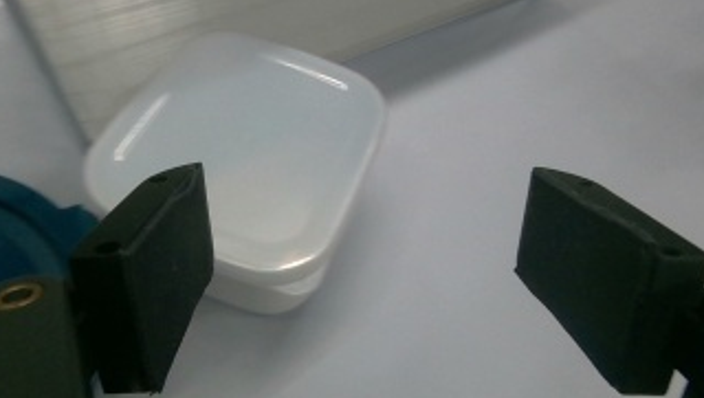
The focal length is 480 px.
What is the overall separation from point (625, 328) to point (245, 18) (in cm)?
31.9

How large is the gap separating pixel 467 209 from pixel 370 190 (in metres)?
0.060

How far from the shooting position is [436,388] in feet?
0.755

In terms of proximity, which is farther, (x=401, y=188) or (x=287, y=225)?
(x=401, y=188)

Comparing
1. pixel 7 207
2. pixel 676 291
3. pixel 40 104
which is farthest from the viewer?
pixel 40 104

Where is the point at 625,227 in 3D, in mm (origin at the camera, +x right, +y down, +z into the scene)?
(46, 5, 81)

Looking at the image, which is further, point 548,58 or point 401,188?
point 548,58

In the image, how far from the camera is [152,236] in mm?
79

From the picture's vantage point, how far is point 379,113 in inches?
9.31

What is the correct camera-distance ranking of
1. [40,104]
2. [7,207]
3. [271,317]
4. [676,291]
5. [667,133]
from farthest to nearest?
[667,133] > [40,104] > [271,317] > [7,207] > [676,291]

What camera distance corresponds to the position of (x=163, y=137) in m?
0.209

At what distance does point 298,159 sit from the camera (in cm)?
21.4

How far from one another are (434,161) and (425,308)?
100 millimetres

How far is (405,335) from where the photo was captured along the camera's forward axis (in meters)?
0.242

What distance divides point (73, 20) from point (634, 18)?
456 mm

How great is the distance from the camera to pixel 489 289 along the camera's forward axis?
265 mm

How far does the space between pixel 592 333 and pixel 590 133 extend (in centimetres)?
29.6

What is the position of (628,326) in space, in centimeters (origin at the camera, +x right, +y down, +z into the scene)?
(4.6, 2.1, 8.0)

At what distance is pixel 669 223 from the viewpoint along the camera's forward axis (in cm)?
31.3

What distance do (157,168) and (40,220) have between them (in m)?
0.048

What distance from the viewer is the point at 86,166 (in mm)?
194

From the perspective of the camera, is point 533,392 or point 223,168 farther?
point 533,392

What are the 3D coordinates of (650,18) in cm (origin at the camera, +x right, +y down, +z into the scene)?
(26.8, -16.2, 44.0)
